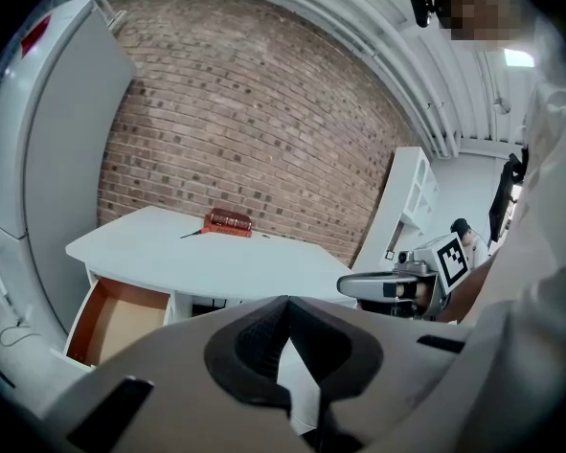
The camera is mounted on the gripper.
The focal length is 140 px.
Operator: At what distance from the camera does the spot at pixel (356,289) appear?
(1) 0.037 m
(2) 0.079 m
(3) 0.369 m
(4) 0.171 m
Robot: (4) 0.171 m
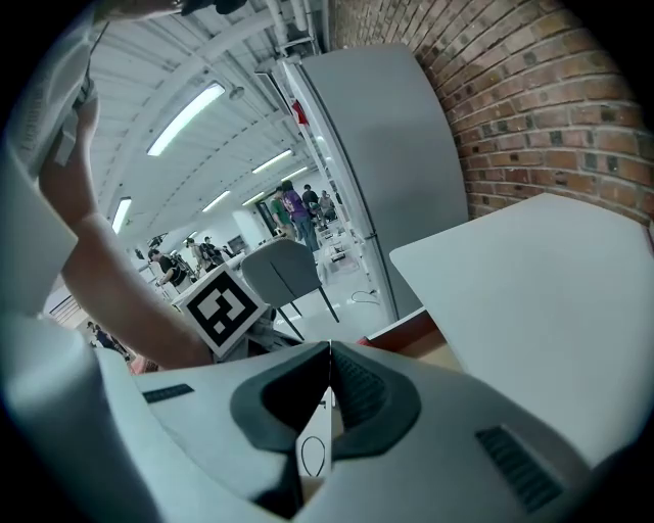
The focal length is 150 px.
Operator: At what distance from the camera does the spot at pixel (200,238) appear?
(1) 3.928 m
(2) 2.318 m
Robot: (1) 3.928 m
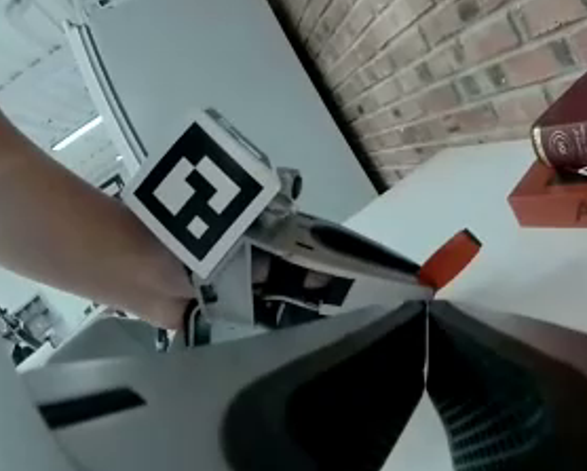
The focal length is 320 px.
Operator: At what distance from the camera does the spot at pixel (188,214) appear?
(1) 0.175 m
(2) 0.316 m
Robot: (1) 0.175 m
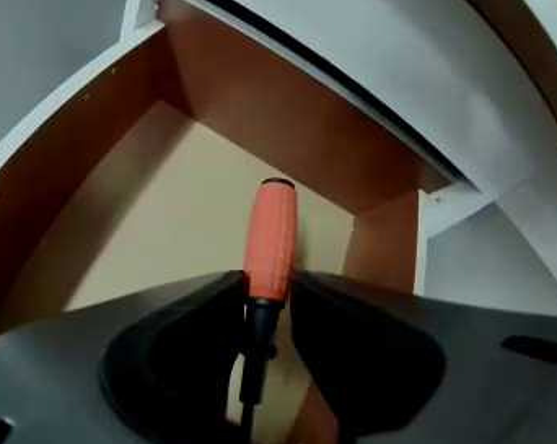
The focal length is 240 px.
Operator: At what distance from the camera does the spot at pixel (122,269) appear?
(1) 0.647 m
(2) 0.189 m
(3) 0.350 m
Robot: (2) 0.189 m
